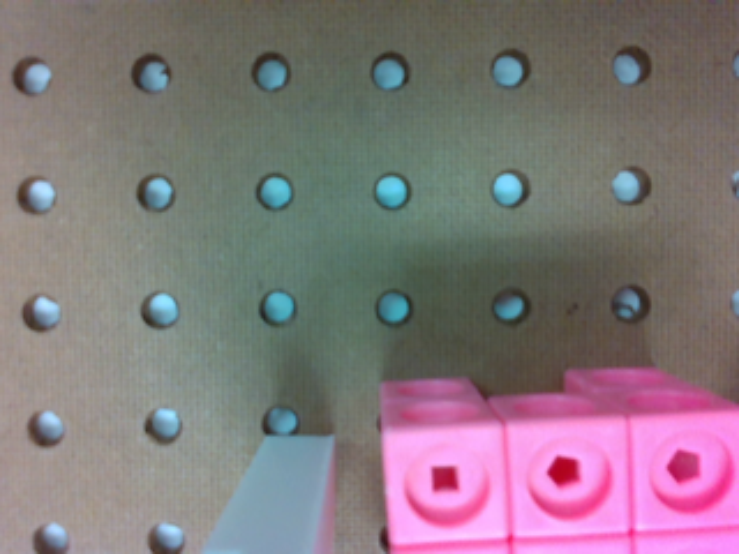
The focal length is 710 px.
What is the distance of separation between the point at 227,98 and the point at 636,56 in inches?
3.44

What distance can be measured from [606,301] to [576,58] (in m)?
0.052

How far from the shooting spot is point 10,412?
155mm

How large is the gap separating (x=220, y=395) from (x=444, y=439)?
0.196 ft

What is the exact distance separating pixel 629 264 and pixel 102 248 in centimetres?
11.3

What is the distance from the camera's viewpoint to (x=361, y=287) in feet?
0.501

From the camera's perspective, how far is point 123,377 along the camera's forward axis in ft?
0.505

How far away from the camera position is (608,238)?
15.2 centimetres

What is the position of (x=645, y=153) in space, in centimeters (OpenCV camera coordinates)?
(5.8, -2.6, 15.1)

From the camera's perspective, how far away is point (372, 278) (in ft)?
0.500

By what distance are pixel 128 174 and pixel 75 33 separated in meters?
0.031

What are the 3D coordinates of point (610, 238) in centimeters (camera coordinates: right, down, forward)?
(5.1, -0.8, 15.2)

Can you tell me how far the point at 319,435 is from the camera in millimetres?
154

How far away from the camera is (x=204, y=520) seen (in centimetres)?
15.6

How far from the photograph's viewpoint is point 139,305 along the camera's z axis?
0.502 ft

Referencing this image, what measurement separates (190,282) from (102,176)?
0.029 metres

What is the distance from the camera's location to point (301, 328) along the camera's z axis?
153 mm

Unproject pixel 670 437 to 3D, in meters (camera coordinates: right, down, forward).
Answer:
(0.048, 0.026, 0.115)
